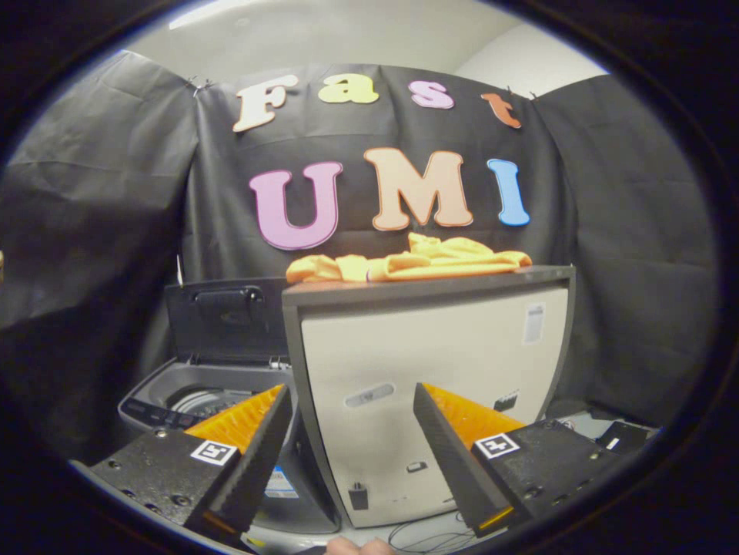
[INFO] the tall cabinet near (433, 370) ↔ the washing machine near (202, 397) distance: 551 mm.
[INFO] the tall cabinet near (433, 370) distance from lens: 216 mm.
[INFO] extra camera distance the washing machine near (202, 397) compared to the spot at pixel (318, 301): 252 mm.
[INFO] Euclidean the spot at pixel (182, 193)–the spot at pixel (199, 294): 443 mm.
